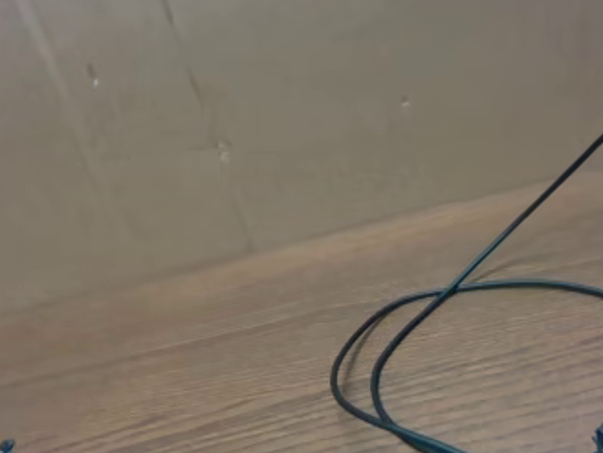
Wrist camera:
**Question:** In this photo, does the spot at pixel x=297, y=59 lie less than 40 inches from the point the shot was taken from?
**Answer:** yes

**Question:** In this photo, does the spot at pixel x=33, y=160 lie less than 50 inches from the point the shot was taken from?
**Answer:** yes

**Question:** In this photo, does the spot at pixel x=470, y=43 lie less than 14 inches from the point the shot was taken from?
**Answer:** no

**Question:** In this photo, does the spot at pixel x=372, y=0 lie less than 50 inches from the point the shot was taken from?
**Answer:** yes

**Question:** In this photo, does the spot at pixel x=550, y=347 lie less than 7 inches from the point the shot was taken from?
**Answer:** no

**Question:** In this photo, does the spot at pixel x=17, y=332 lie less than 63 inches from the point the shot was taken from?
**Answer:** yes

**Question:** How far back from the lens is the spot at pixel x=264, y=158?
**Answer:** 24.5 inches

